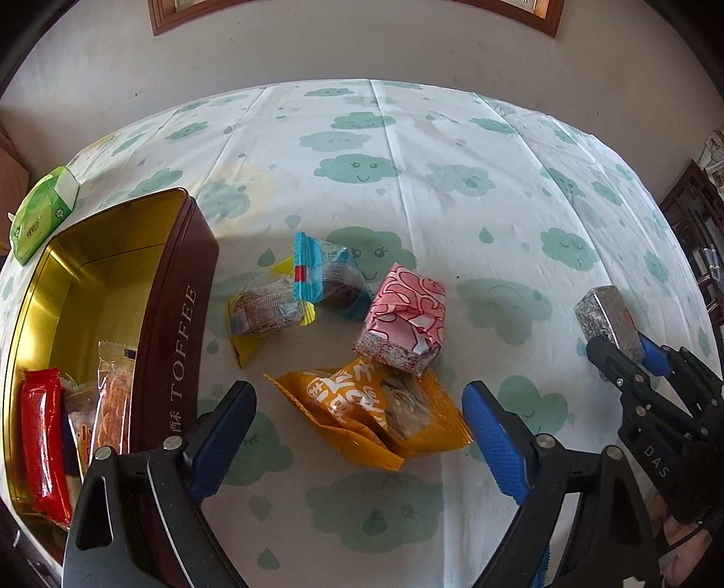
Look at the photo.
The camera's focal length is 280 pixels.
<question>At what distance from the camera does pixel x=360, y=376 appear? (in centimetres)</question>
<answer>Roughly 10.7cm.</answer>
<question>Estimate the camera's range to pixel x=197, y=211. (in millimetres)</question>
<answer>Roughly 134mm.</answer>
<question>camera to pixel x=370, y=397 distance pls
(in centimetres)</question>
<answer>Roughly 10.1cm.</answer>
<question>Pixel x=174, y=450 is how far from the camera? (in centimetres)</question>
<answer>Roughly 6.2cm.</answer>
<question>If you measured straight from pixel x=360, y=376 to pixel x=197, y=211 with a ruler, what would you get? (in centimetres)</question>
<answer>Roughly 12.7cm.</answer>
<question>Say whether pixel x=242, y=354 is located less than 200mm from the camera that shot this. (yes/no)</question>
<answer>Yes.</answer>
